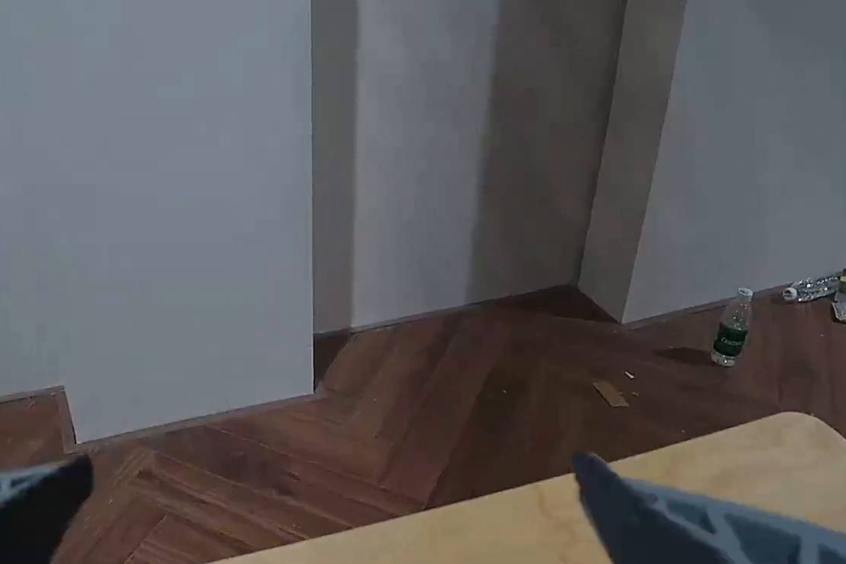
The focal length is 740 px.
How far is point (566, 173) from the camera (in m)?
1.760
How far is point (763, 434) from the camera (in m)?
0.365
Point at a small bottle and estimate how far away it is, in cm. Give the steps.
Pixel: (731, 335)
Endpoints: (721, 365), (747, 288)
Apparent size = √((747 − 721)² + (365 − 288)²) = 81 px
Physical size ≈ 18.2 cm
Depth = focal length × physical size / apparent size = 740 × 18.2 / 81 = 166.3 cm
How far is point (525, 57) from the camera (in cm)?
157.9
